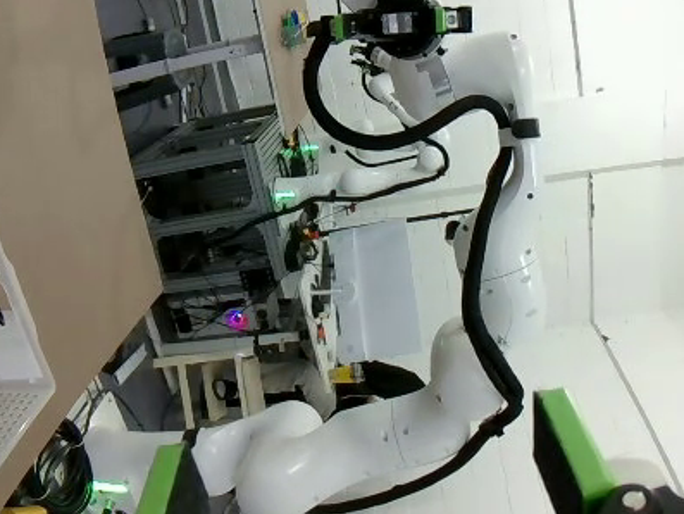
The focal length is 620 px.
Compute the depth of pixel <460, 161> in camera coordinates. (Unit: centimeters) 388.0
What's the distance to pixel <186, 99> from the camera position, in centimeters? 340.2
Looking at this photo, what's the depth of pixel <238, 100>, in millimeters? 4100
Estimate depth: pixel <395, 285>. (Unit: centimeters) 253.3
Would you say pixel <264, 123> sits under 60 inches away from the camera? no
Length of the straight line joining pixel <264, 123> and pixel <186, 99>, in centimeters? 98.4
